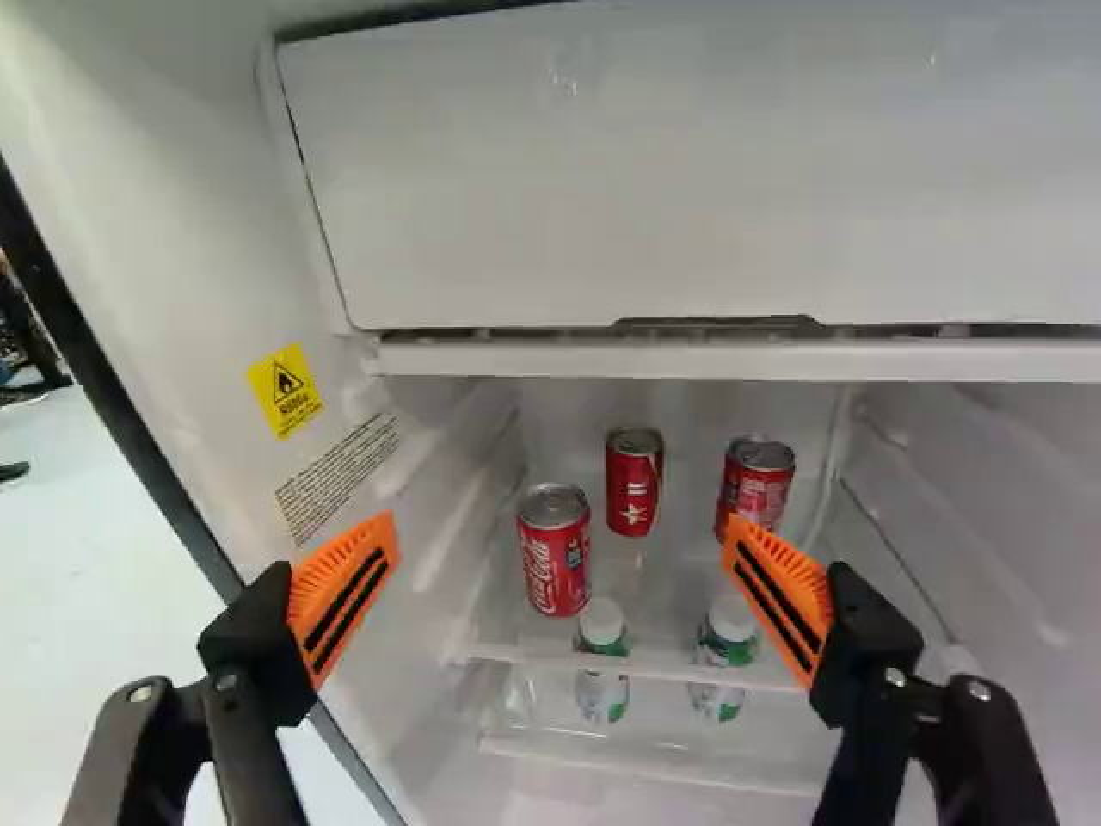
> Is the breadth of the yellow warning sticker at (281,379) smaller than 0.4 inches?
Nope.
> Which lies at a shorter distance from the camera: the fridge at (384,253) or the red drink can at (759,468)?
Looking at the fridge at (384,253) and the red drink can at (759,468), what sits nearer the lens is the fridge.
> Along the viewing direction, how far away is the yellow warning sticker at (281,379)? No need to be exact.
The yellow warning sticker at (281,379) sits 17 centimeters from the camera.
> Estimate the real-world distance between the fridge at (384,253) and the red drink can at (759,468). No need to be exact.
Measured point to point, the fridge at (384,253) and the red drink can at (759,468) are 32 centimeters apart.
